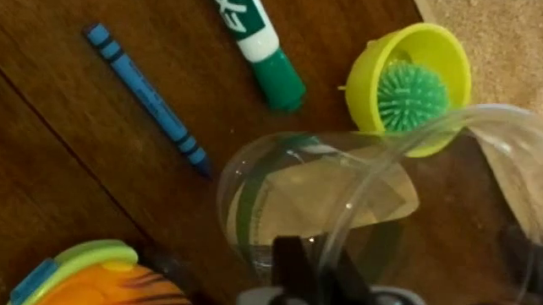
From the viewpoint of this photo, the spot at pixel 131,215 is 27 cm away.
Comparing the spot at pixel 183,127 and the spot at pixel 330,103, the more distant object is the spot at pixel 330,103.
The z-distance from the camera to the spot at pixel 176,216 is 28 cm.
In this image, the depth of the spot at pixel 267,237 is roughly 20 cm.
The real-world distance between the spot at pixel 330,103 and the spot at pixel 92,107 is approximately 12 cm.
